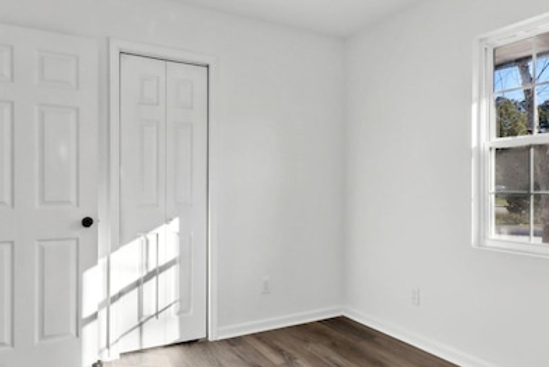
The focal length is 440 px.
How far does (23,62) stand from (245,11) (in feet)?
5.28

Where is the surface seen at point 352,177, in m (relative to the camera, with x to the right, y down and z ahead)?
(0.71, -0.05, 3.96)

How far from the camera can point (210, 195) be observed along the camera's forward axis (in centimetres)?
341

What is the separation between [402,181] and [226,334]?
1841 millimetres

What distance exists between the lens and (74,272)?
2813 millimetres

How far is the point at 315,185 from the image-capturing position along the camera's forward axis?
3908mm

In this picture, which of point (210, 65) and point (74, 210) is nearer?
point (74, 210)

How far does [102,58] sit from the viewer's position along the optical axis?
3033 millimetres

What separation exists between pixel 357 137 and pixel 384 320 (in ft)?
5.20

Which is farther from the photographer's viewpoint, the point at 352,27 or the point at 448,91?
the point at 352,27

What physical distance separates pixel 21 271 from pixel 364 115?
110 inches

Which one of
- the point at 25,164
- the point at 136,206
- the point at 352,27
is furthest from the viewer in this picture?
the point at 352,27

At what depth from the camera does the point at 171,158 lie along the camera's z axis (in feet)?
10.8

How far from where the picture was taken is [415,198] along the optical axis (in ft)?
10.7

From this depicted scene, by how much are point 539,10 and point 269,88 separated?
1987 millimetres

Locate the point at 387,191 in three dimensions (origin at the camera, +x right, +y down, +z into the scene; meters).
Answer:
(0.93, 0.07, 3.53)

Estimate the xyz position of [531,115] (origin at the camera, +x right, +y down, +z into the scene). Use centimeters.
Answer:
(158, -42, 263)

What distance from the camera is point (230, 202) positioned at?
3511 mm

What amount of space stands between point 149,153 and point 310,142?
4.62 ft

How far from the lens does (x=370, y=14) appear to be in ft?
11.5

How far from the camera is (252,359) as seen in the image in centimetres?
299

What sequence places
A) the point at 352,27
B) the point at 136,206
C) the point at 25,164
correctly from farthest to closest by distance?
the point at 352,27 > the point at 136,206 > the point at 25,164
